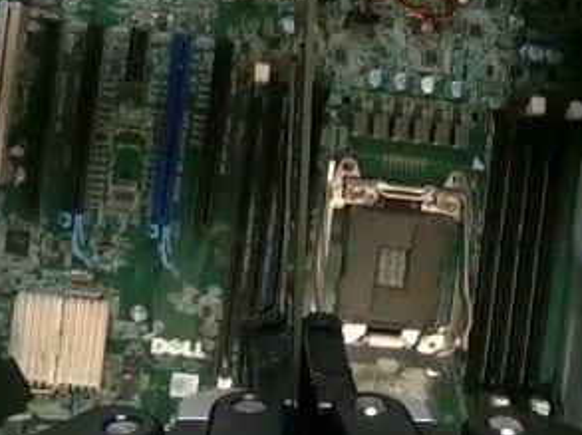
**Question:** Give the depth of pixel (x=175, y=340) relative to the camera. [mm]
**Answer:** It's roughly 386 mm from the lens.

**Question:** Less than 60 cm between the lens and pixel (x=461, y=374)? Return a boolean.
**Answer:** True

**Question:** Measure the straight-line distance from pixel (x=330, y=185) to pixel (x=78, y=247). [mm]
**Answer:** I get 124 mm.

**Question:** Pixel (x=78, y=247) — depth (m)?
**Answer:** Somewhere near 0.363 m.

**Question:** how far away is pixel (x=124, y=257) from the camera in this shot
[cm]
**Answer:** 37.8 cm or so.

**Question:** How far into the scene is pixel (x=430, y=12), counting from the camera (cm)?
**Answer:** Its depth is about 38.7 cm.

